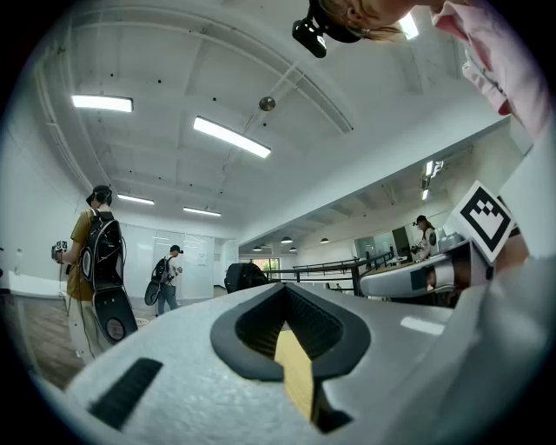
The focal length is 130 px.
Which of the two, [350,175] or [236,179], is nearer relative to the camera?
[350,175]

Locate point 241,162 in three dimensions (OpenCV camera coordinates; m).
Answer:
(-0.972, -1.486, 3.123)

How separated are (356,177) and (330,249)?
16.239ft

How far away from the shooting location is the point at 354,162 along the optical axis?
6.537 feet

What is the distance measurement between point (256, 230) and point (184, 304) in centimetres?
309.4

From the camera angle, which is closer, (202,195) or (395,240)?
(202,195)

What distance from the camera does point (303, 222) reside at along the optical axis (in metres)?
5.757

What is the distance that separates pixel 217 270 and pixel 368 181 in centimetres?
552.4

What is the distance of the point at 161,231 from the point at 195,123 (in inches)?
162.11

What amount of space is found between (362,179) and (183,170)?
4.220m

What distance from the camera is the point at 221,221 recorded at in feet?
16.787

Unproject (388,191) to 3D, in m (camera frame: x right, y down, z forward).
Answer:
(4.414, -1.147, 4.320)

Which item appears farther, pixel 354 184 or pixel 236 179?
pixel 236 179

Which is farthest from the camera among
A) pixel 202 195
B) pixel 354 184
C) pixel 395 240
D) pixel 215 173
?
pixel 395 240

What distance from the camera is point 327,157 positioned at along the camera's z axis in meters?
2.459

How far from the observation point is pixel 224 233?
197.76 inches

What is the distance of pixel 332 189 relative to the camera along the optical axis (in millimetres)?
2299

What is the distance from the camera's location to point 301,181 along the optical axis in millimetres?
2955

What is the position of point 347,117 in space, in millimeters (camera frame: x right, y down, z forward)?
(1256, -1872, 1871)

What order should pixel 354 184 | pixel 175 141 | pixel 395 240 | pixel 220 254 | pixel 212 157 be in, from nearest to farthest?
pixel 354 184, pixel 175 141, pixel 212 157, pixel 220 254, pixel 395 240

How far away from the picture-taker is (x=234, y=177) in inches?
143.14

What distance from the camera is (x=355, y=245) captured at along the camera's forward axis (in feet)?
20.041

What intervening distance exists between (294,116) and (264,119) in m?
0.567
